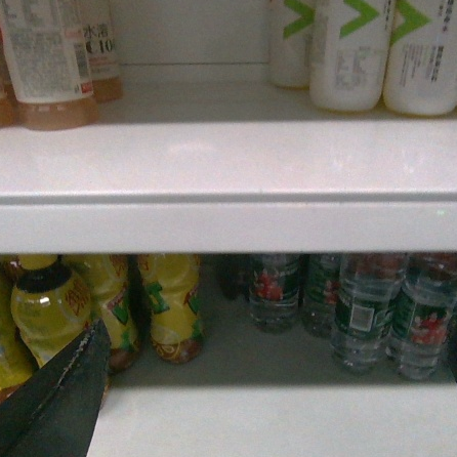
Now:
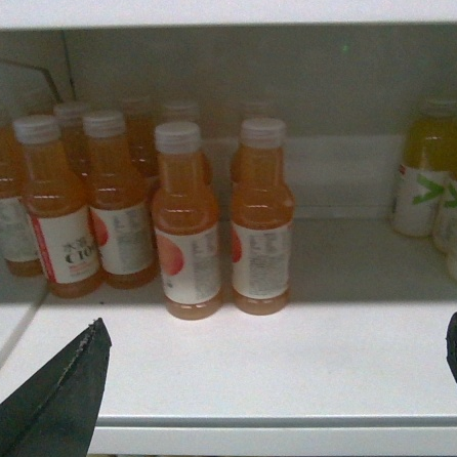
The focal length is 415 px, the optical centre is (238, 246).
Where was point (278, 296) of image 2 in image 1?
[68, 103]
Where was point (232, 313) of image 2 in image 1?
[17, 133]
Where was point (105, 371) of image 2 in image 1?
on the gripper
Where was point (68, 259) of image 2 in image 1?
out of view
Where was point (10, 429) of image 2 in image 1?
on the gripper
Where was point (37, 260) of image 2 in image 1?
out of view
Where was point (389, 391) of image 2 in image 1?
[153, 171]
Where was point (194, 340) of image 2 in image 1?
out of view
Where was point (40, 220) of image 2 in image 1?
out of view
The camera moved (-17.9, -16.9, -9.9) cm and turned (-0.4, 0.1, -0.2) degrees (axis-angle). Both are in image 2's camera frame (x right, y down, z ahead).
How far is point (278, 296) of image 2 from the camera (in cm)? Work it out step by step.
In image 1: (68, 103)
Lens distortion: small
Corrected for the turn = (68, 103) rotated by (0.4, -0.1, 0.2) degrees = (67, 99)
Parallax in x = 67 - 278 = -211 px
Pixels from centre = 67 - 238 = -171 px
Depth = (focal length * move right - pixels from centre * move ahead) / parallax = (415 * (-17.9) - (-171) * (-9.9)) / (-211) = (-7428.5 - 1692.9) / (-211) = -9121.4 / (-211) = 43.2 cm
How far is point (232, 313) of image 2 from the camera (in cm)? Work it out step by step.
In image 1: (17, 133)
Lens distortion: small
Corrected for the turn = (17, 133) rotated by (0.4, -0.1, 0.2) degrees = (16, 129)
Parallax in x = 16 - 232 = -216 px
Pixels from centre = 16 - 238 = -222 px
Depth = (focal length * move right - pixels from centre * move ahead) / parallax = (415 * (-17.9) - (-222) * (-9.9)) / (-216) = (-7428.5 - 2197.8) / (-216) = -9626.3 / (-216) = 44.6 cm
